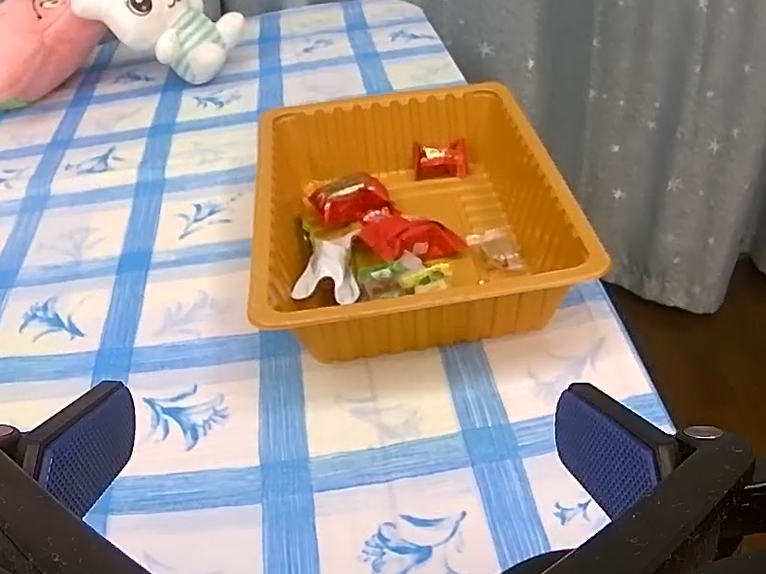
If your eyes travel down the frame, which of the white bunny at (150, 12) or the red snack packet at (345, 200) is the final one they meet?
the red snack packet
If the image is cropped to the columns between its left edge and the red snack packet at (345, 200)'s center, is the white bunny's center inside the crop?
yes
If tape were laid horizontally from the left edge of the picture, which would it reach only using more tape, the white bunny or the red snack packet at (345, 200)?
the red snack packet
